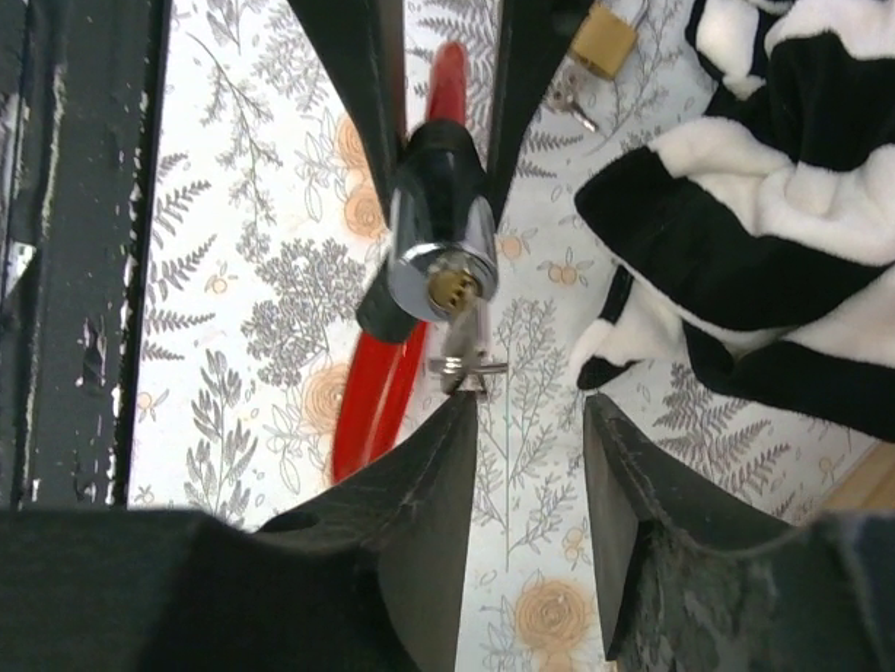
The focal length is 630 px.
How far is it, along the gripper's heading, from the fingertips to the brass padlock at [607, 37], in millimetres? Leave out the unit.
278
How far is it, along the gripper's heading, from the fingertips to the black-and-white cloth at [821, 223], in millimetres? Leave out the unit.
137
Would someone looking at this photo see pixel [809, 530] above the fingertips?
no
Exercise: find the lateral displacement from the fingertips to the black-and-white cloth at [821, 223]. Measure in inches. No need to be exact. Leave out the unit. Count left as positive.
-5
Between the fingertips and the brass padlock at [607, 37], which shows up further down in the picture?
the fingertips
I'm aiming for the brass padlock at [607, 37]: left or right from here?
right
